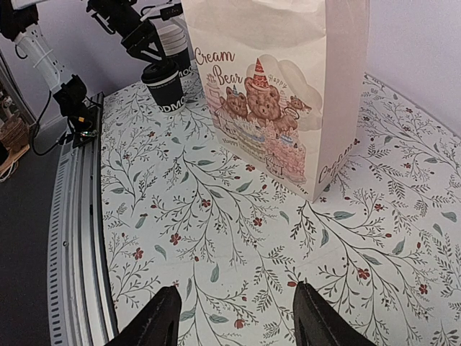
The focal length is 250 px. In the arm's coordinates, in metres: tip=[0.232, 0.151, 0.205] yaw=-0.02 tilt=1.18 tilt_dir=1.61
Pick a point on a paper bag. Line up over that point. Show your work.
Paper bag: pixel (281, 63)
Going straight down, the gripper lands at: (261, 331)
Offset right in the picture ~ 0.053 m
Offset up in the picture ~ 0.210 m
Picture right, in the arm's axes = (cos(yaw), sin(yaw)) = (cos(-0.02), sin(-0.02)) = (1.000, -0.020)
Picture up, in the arm's axes = (-sin(yaw), cos(yaw)) = (0.020, 1.000)
Move = offset right * picture right + offset up * picture up = 0.053 * (1.000, -0.020) + 0.210 * (0.020, 1.000) = (0.057, 0.209) m
Target = tip + move = (0.232, 0.151) + (0.057, 0.209) = (0.289, 0.360) m
Distance to move = sqrt(0.057**2 + 0.209**2) = 0.217 m
Lined up before moving (within 0.02 m)? 0.217 >= 0.02, so no
